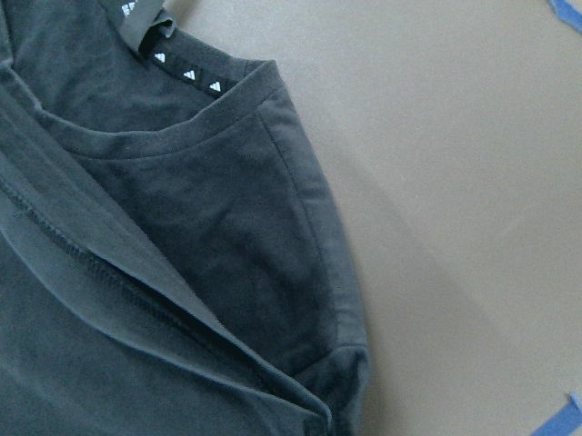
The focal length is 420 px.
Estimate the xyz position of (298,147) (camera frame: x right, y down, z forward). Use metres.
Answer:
(0.003, -0.036, 0.218)

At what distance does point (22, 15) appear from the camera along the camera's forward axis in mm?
249

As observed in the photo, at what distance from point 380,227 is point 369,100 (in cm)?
6.7

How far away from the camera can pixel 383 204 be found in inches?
8.37

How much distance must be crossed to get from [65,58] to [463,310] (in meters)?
0.25

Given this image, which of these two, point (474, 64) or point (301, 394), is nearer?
point (301, 394)

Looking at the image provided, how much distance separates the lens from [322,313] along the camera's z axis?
201mm

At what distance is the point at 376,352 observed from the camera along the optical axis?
0.20 m

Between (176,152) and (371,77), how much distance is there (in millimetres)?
110

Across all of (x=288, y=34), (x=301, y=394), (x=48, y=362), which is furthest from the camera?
(x=288, y=34)

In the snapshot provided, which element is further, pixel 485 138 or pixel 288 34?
pixel 288 34

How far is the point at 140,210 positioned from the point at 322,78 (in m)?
0.12

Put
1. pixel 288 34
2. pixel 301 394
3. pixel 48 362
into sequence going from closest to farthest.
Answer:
1. pixel 301 394
2. pixel 48 362
3. pixel 288 34

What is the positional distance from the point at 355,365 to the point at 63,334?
0.470 ft

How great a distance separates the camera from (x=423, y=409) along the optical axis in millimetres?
198

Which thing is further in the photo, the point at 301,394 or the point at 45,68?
the point at 45,68

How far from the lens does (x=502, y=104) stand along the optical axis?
211 millimetres

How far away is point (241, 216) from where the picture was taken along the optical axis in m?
0.22

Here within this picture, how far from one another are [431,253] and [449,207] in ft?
0.08

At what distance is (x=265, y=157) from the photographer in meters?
0.22

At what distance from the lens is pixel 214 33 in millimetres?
237

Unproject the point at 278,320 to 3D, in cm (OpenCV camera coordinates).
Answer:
(-0.7, 5.1, 20.5)

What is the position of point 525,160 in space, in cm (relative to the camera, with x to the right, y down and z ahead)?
(11.4, -2.8, 20.6)
